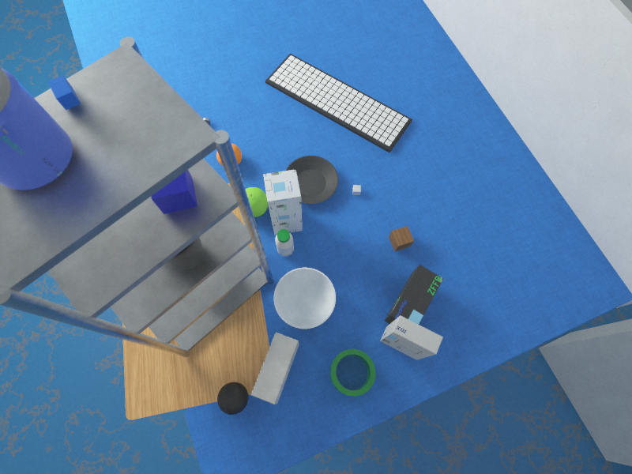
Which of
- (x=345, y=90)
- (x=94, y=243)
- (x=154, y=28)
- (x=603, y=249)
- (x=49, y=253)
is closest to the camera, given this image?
(x=49, y=253)

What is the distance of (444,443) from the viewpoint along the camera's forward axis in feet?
5.561

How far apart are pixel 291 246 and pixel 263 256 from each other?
186 millimetres

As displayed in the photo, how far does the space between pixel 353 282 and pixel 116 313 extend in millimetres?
548

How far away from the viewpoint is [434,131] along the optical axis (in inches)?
46.59

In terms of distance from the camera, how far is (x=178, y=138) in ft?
1.441

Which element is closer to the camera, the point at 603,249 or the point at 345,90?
the point at 603,249

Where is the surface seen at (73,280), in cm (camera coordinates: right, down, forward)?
(-31.8, 5.8, 53.5)

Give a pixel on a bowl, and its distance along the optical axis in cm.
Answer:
(304,298), 99.9 cm

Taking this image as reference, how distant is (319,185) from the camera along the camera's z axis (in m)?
1.110

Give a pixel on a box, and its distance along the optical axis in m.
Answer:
(284,201), 0.884 m

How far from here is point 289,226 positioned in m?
1.021

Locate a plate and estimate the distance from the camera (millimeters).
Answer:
(314,178), 1117 millimeters

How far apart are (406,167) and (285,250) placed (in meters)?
0.425

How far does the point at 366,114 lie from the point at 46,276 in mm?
1683

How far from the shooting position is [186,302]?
2.719 ft

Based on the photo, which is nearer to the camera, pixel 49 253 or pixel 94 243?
pixel 49 253

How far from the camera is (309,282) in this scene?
3.291ft

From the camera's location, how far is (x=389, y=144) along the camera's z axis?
1145 millimetres

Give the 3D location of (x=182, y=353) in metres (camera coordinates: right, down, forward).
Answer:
(-0.294, 0.257, 0.899)
